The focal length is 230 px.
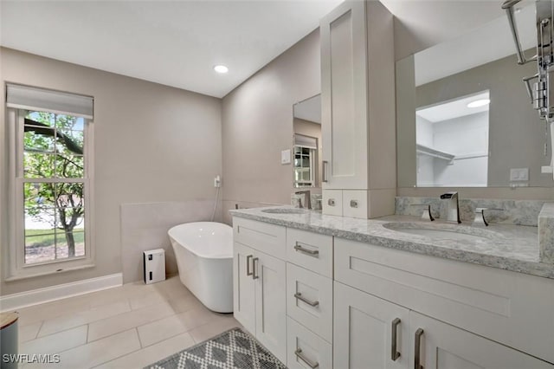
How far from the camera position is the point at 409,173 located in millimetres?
1438

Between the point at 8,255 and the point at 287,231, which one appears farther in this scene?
the point at 8,255

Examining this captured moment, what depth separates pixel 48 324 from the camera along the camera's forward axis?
1.93 meters

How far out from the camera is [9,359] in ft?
4.03

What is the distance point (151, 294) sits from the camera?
2463 millimetres

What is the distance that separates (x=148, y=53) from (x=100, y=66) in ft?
2.24

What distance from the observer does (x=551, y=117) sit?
800mm

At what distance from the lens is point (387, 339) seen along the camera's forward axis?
839 mm

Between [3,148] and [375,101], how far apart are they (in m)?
3.25

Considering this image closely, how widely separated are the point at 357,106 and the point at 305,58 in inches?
39.9

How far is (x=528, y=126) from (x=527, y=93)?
14cm

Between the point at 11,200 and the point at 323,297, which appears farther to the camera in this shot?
the point at 11,200

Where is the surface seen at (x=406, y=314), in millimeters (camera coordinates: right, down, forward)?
(440, 443, 784)

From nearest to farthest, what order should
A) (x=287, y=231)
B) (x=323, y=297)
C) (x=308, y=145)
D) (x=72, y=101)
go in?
1. (x=323, y=297)
2. (x=287, y=231)
3. (x=308, y=145)
4. (x=72, y=101)

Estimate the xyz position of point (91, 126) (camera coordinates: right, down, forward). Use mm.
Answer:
(-2094, -659, 2602)

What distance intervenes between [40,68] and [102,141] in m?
0.84

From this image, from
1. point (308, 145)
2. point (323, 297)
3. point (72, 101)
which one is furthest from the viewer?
point (72, 101)

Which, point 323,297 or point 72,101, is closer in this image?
point 323,297

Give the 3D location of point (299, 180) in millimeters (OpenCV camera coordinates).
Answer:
(212, -36, 2133)

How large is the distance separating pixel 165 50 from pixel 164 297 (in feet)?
8.14

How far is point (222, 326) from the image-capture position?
6.11 ft

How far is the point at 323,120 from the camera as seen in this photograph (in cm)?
158

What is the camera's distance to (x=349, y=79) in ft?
4.63
